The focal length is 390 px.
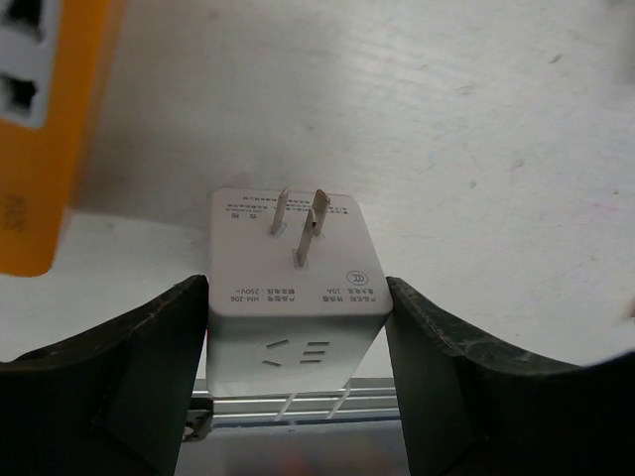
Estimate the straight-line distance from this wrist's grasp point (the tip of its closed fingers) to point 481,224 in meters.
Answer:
0.10

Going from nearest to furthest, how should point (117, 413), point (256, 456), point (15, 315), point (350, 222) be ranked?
point (117, 413) < point (350, 222) < point (15, 315) < point (256, 456)

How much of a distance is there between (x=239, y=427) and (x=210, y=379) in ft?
0.80

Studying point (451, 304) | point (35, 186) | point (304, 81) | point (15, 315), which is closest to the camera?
point (35, 186)

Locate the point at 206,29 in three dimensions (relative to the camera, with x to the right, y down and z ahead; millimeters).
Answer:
(-30, -61, 111)

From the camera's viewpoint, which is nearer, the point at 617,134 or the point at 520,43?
the point at 520,43

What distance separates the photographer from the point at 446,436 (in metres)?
0.08

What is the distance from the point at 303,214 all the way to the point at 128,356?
8.2cm

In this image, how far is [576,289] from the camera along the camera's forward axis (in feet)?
0.84

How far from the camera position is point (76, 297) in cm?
18.6

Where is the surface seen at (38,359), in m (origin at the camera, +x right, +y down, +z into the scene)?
(-0.050, 0.022, 0.071)

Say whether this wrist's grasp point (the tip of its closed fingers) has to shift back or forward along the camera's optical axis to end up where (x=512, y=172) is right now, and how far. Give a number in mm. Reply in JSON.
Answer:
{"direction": "forward", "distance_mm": 21}

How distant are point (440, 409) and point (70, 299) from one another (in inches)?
7.04

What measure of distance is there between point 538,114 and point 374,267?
0.09 m

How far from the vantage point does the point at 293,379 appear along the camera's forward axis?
0.15 m

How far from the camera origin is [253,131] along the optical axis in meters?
0.14

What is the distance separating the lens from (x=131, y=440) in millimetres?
83

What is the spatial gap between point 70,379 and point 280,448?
396 millimetres

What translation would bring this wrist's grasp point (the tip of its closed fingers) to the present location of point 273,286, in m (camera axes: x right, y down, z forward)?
(-0.006, -0.003, -0.030)

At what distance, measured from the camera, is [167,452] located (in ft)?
0.34

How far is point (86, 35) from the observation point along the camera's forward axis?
0.08 metres

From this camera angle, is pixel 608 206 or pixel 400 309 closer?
pixel 400 309

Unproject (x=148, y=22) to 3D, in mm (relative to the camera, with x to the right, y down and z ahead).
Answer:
(-45, -61, 107)

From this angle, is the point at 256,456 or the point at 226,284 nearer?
the point at 226,284

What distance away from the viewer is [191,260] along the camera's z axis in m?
0.18

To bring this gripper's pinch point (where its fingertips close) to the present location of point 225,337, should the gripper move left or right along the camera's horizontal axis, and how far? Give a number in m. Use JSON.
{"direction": "left", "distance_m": 0.020}

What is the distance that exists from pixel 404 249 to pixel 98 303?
15.5 centimetres
